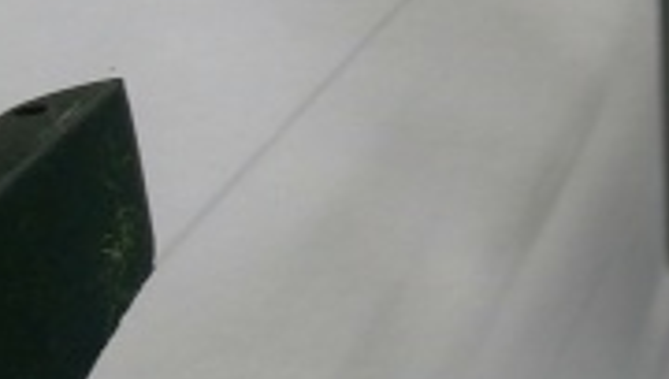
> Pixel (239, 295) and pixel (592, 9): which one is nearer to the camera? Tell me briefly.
Looks like pixel (239, 295).
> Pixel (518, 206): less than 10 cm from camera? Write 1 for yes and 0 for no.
0
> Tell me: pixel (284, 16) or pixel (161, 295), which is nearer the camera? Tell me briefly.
Should be pixel (161, 295).
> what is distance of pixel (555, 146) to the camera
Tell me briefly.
About 22.6 cm from the camera.
